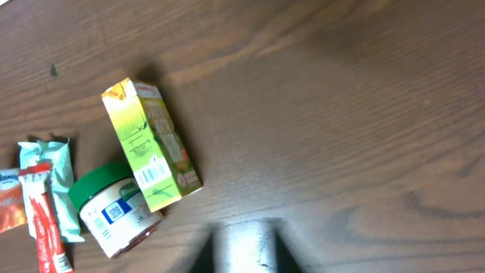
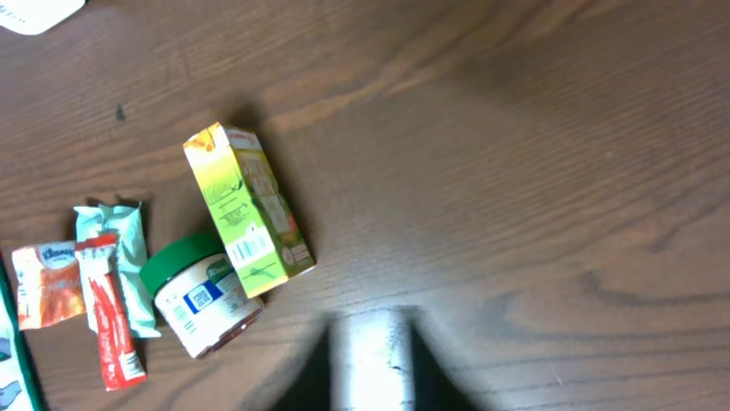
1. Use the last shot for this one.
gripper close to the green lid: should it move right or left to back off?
right
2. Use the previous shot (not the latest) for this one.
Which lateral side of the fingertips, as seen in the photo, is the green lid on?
left
